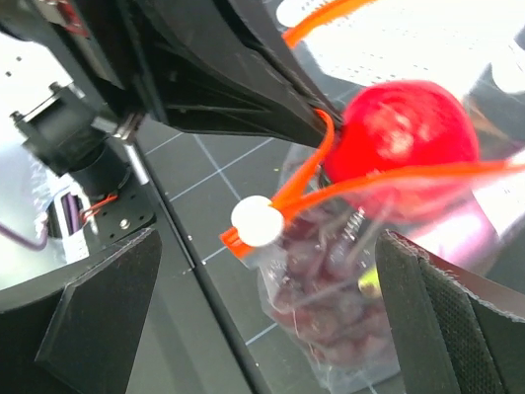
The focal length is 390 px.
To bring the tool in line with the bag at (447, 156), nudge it right.
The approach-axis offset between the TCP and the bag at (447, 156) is 44 millimetres.
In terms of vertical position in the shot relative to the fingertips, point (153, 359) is further down.
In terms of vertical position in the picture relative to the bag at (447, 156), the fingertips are further down.
